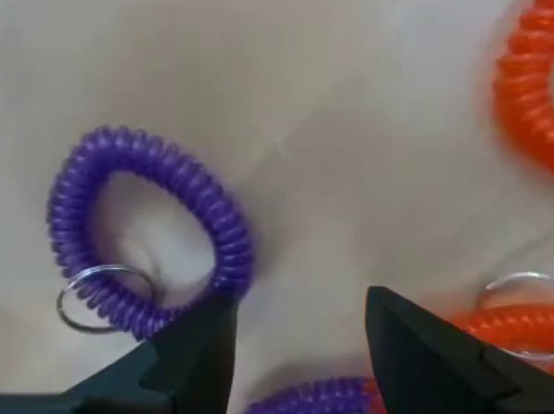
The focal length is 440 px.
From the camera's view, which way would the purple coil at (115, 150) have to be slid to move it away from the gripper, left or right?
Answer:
left
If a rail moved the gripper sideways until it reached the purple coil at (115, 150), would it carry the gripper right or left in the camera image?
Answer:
left
